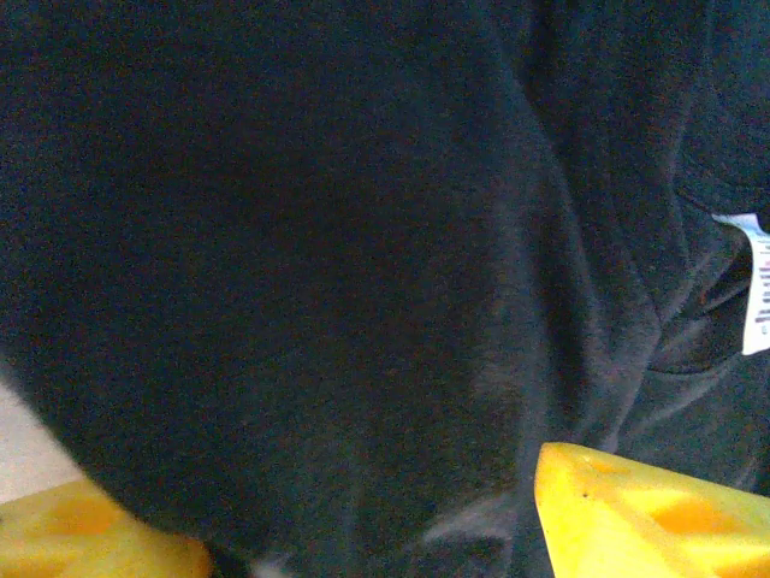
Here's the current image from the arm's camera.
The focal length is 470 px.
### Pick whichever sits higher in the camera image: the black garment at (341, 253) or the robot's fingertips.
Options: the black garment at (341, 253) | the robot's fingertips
the black garment at (341, 253)

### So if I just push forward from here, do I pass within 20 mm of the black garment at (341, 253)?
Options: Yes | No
No

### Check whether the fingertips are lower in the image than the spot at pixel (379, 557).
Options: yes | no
no

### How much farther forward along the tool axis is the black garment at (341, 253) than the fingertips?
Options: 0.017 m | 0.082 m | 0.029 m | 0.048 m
0.017 m

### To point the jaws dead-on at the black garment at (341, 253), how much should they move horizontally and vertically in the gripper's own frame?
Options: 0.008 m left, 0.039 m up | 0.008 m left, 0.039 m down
0.008 m left, 0.039 m up

